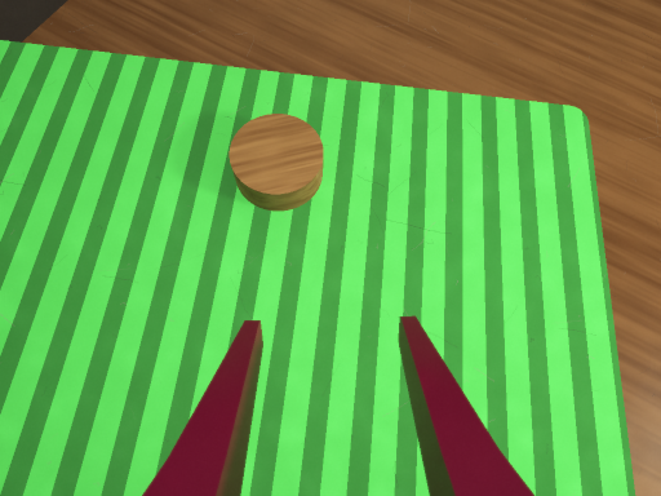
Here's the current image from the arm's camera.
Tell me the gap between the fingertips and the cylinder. About 14.3 cm.
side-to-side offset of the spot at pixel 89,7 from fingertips Left by 16.6 cm.
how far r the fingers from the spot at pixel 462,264 About 14.7 cm.
